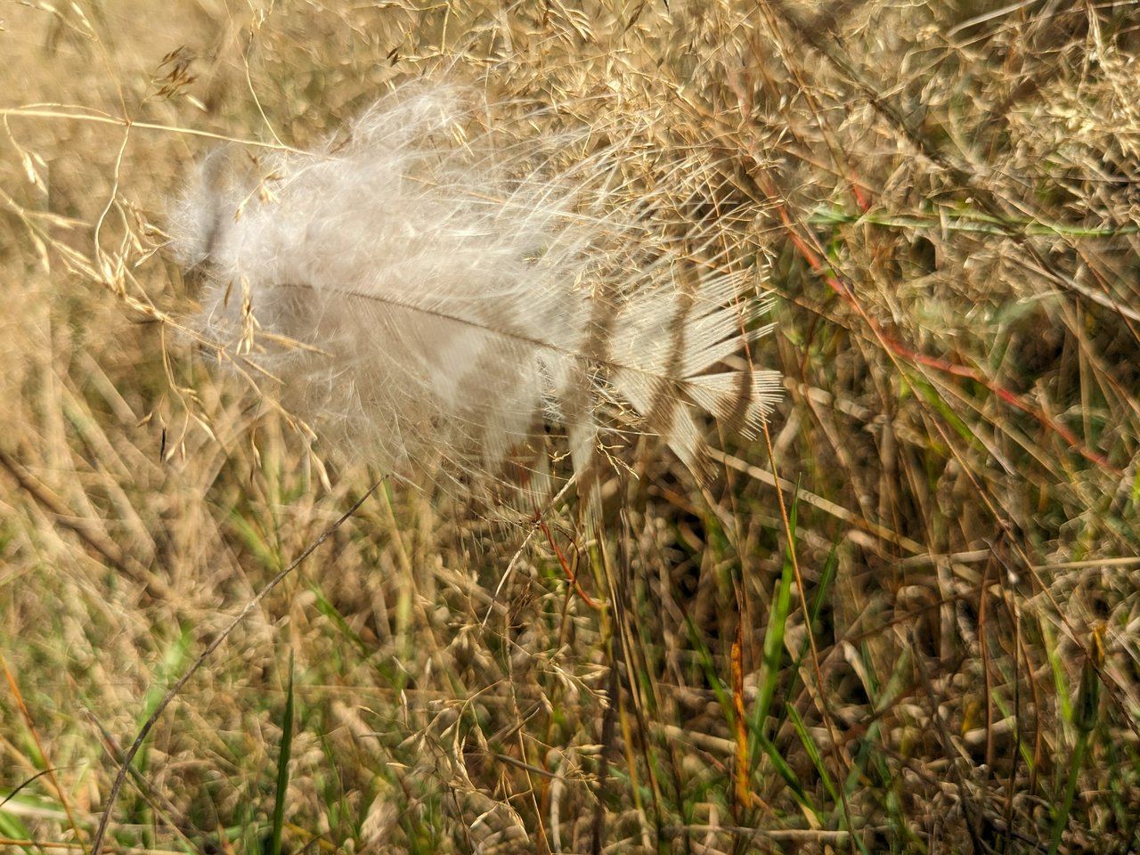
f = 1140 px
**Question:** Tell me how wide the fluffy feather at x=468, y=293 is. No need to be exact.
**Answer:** 4 centimeters

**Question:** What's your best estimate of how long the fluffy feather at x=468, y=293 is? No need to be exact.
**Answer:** 7 centimeters

